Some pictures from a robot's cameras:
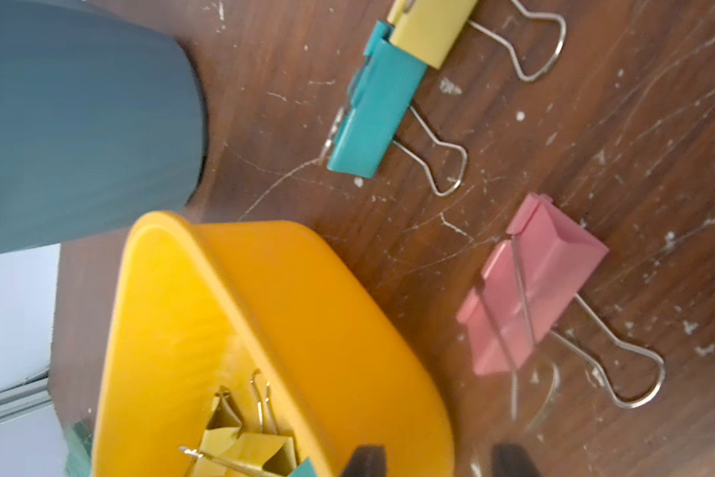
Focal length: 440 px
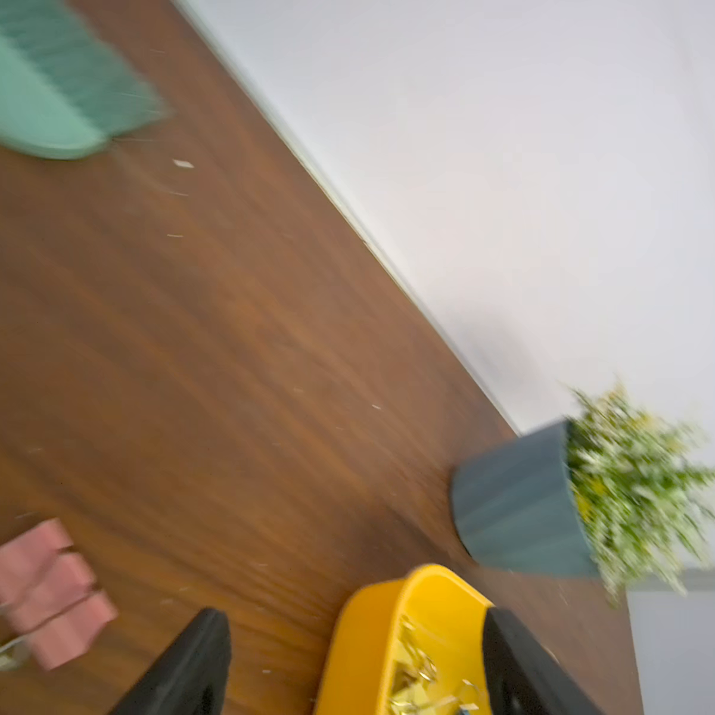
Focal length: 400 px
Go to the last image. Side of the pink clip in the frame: left.
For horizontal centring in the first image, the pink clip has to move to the left.
